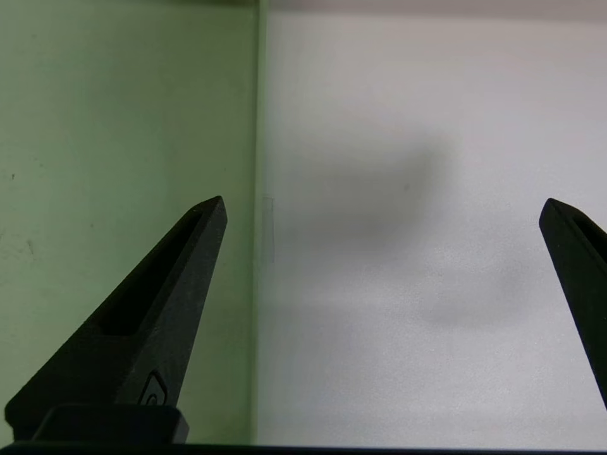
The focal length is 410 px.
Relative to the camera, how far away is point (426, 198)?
0.19m

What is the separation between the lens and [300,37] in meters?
0.19

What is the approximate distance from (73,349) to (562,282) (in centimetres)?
10.8

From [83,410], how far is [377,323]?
6.11 inches

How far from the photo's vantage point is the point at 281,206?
0.20 meters

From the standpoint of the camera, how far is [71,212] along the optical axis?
20.1 cm

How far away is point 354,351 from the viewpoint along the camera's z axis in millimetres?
198

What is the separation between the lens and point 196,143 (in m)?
0.20

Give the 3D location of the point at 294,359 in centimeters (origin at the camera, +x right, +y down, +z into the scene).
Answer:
(-0.4, 6.4, 20.0)

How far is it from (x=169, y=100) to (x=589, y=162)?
0.659 ft

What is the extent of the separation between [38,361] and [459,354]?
20.2cm

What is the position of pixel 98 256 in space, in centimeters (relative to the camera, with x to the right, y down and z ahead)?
(-9.5, 1.4, 20.2)

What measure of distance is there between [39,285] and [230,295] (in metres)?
0.09

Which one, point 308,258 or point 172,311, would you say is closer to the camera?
point 172,311

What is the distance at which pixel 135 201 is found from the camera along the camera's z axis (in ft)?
0.65

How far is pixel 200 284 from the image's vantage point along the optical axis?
0.10 m

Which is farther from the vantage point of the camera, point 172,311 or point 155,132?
point 155,132

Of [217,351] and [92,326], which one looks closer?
[92,326]

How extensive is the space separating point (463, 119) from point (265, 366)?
0.15 m

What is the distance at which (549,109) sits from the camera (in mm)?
184

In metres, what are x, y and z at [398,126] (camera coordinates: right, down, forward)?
(0.045, -0.047, 0.190)
